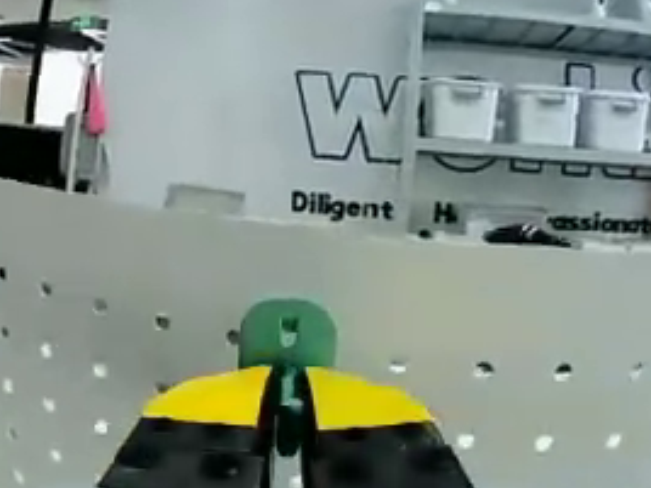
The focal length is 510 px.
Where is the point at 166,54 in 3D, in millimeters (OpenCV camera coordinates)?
(-831, -972, 2461)

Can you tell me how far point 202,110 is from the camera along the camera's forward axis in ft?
8.148

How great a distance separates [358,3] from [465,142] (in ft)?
3.438

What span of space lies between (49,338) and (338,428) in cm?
13.6

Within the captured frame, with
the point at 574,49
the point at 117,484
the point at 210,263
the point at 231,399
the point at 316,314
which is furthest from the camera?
the point at 574,49

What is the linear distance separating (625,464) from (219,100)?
8.365 ft

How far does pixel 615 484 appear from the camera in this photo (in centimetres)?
14.7

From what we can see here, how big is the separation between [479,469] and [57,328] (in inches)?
6.14

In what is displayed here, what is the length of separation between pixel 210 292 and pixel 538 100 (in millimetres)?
2047

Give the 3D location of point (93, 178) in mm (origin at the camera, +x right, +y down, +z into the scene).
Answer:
(-1229, -312, 2529)

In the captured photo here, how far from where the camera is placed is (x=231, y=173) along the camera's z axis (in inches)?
102.87

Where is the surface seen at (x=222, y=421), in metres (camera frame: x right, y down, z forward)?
(-0.017, 0.032, 0.087)

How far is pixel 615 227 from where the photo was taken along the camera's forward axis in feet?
7.820

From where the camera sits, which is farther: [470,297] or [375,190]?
[375,190]

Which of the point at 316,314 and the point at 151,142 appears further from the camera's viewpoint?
the point at 151,142

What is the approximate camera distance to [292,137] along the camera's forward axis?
258.1 cm

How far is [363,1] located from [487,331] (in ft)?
8.676

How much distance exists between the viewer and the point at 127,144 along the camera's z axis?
2539 mm

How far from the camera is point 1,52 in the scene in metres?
3.446

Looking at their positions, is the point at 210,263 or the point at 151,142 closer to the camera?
the point at 210,263

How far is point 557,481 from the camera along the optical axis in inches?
5.91

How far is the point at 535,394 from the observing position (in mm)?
147

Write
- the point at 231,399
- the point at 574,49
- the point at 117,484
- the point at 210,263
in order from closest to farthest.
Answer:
the point at 117,484 → the point at 231,399 → the point at 210,263 → the point at 574,49
